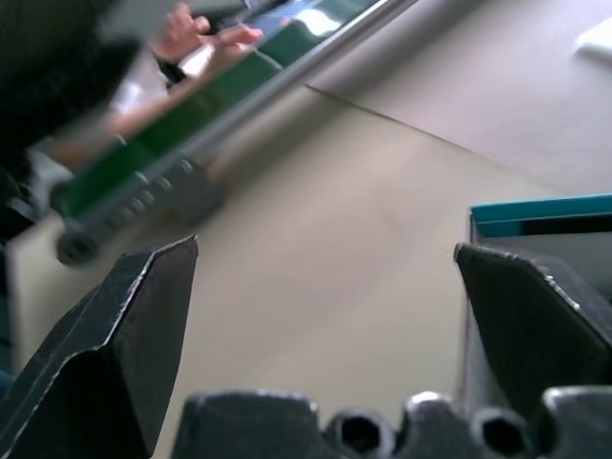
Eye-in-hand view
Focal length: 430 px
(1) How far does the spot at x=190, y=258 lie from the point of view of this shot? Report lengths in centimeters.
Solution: 10.1 cm
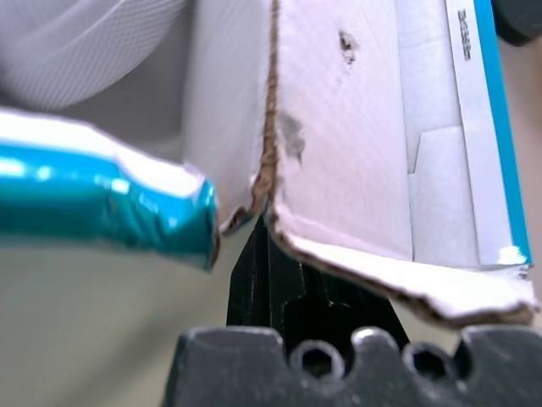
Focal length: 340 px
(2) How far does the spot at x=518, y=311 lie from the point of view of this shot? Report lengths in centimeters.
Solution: 7.9 cm
